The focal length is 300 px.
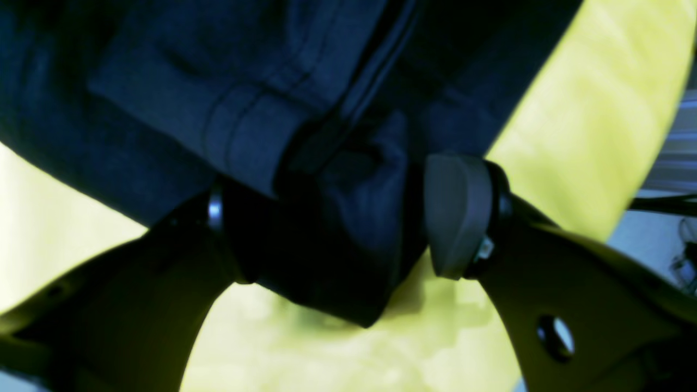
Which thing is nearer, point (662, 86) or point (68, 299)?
point (68, 299)

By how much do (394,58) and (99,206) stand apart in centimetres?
14.4

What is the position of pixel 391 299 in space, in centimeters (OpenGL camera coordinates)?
(1.9, -5.1, -15.1)

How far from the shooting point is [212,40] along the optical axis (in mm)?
123

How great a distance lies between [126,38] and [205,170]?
61 millimetres

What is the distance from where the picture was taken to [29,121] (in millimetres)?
112

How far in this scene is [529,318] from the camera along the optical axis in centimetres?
7.4

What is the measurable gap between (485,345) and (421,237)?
3.08 inches

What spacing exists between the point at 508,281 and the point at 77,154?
16.3cm

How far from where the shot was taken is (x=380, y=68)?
13.3cm

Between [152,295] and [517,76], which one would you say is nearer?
[152,295]

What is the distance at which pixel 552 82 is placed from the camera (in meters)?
0.163

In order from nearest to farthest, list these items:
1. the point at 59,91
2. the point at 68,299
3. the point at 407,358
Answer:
the point at 68,299
the point at 59,91
the point at 407,358

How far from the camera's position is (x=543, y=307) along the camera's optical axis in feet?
0.229

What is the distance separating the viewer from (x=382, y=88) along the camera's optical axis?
13.5 centimetres

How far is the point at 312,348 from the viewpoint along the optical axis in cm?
14.7

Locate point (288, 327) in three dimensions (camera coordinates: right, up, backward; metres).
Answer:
(-0.032, -0.062, -0.143)

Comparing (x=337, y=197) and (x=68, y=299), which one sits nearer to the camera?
(x=68, y=299)

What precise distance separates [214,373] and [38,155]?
0.120 metres

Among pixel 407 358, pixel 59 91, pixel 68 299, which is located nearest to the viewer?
pixel 68 299

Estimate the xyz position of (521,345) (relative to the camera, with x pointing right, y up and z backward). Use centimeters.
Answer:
(4.4, -3.9, -7.7)

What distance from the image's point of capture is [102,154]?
0.119 m

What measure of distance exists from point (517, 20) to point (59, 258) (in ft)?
0.802
